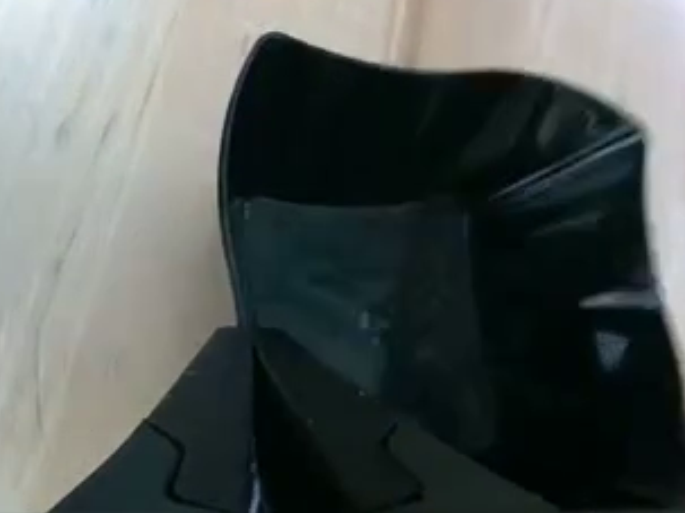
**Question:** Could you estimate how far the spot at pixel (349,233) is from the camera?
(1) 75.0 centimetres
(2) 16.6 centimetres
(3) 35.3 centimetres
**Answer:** (2) 16.6 centimetres

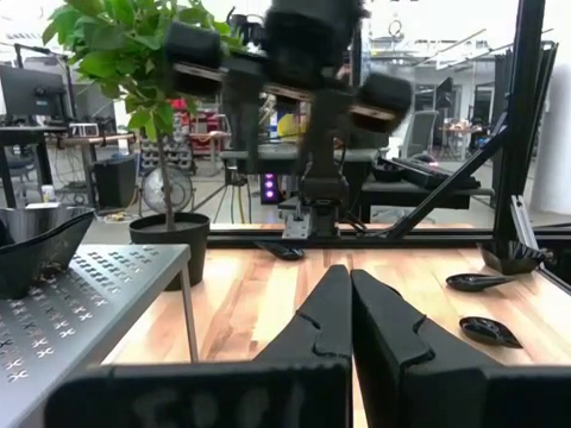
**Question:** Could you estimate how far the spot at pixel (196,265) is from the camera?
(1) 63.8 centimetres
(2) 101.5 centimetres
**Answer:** (1) 63.8 centimetres

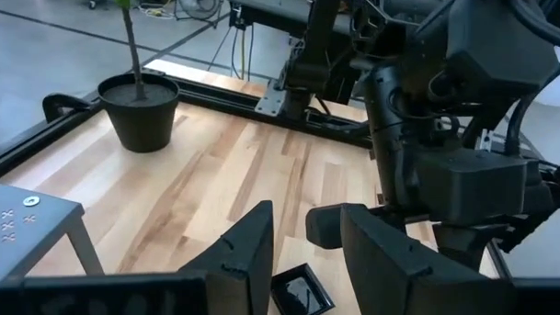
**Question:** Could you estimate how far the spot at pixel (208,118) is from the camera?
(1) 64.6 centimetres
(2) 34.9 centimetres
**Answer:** (1) 64.6 centimetres

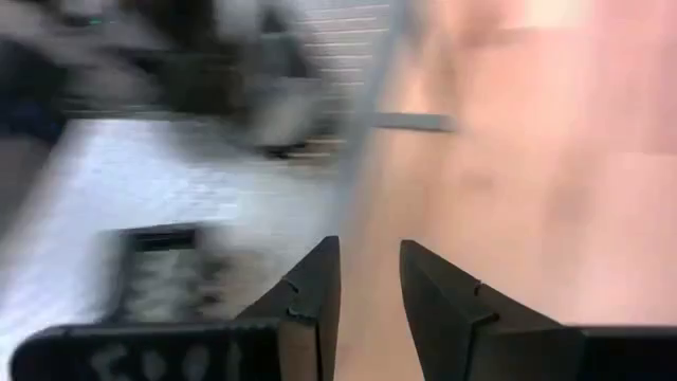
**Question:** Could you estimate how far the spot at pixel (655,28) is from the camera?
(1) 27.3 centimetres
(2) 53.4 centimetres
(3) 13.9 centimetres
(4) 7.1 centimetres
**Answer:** (1) 27.3 centimetres

